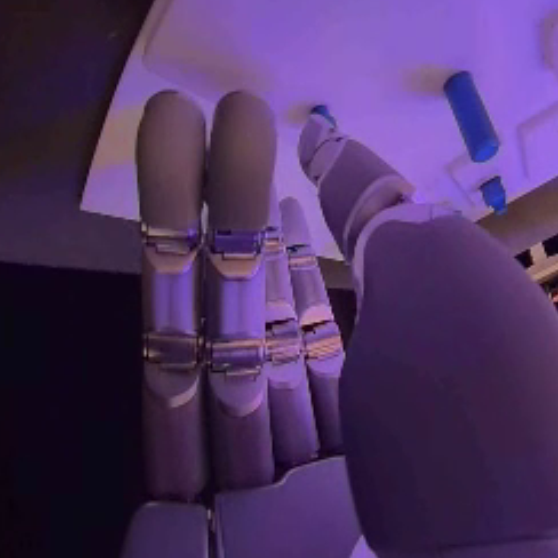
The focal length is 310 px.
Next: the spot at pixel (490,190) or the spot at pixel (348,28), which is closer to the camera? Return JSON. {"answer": "spot at pixel (348,28)"}
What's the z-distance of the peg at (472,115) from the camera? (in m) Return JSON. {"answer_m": 0.117}
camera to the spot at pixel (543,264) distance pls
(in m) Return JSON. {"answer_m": 1.223}
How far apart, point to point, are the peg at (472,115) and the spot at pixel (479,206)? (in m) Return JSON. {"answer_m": 0.220}
